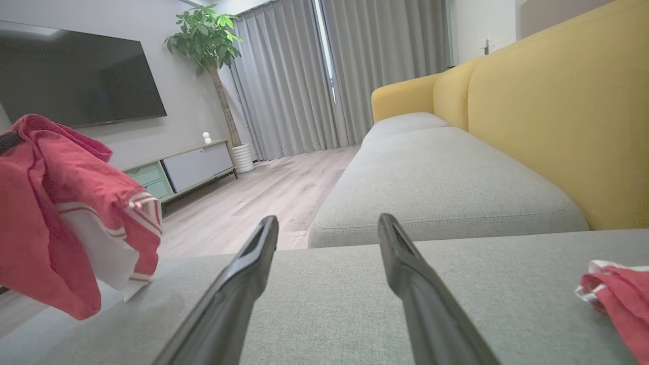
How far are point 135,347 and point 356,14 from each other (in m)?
3.706

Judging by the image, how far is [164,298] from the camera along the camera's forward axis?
35.8 centimetres

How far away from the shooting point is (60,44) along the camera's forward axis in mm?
1683

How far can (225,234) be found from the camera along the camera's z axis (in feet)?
5.010

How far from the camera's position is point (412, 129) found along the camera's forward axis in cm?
149.9

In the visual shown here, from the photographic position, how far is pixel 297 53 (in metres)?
3.320

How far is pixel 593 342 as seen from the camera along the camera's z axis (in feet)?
0.582

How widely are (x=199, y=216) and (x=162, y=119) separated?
1.295 metres

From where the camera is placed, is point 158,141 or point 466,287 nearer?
point 466,287

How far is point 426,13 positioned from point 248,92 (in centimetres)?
251.1

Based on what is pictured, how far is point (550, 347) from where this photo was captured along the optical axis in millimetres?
183

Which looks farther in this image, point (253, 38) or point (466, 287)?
point (253, 38)

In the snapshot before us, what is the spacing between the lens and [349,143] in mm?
3575

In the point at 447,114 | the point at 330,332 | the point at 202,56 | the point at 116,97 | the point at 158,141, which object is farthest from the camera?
the point at 202,56

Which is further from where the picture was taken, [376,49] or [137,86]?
[376,49]

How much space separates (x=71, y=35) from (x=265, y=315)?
2.734m

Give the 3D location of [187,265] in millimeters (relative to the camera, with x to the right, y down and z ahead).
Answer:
(-252, 115, 454)

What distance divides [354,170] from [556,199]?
1.848 ft

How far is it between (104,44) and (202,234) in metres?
1.878

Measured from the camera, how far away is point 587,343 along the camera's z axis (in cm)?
17.9

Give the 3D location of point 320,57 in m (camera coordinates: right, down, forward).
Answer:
(-0.058, -1.923, 3.264)

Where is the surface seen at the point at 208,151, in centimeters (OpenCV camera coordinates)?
(-122.6, -54.5, 261.2)

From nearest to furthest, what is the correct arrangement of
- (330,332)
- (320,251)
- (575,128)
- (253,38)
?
(330,332), (320,251), (575,128), (253,38)
